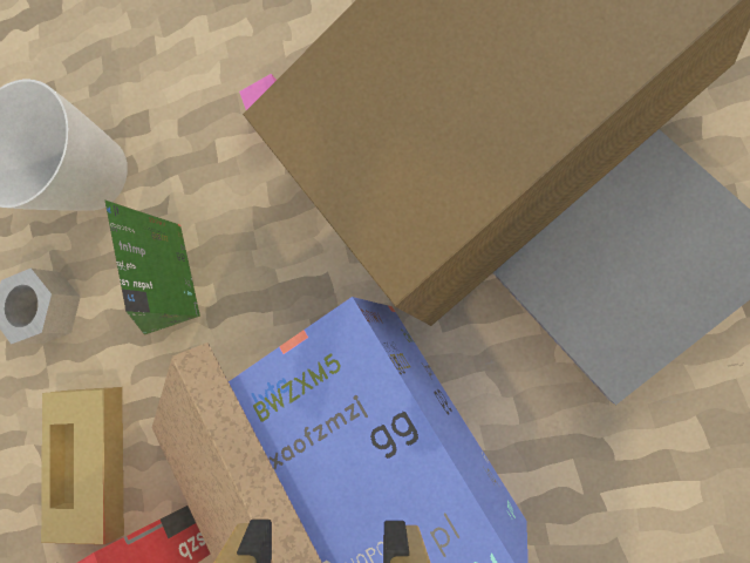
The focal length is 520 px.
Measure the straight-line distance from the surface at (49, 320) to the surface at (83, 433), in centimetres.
6.6 centimeters
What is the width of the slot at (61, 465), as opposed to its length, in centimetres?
1.6 centimeters
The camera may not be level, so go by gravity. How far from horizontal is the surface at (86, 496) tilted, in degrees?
0°
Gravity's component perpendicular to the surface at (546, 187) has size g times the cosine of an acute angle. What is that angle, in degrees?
81°
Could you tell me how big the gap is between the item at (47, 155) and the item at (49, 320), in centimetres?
3.5 centimeters
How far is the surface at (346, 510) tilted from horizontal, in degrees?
0°
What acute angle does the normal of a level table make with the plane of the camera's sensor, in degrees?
73°
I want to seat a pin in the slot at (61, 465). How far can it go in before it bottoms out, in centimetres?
1.0 centimeters
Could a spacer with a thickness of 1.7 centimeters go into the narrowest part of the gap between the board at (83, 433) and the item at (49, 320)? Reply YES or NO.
YES
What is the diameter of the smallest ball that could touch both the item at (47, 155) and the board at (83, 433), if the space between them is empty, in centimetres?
10.0 centimeters
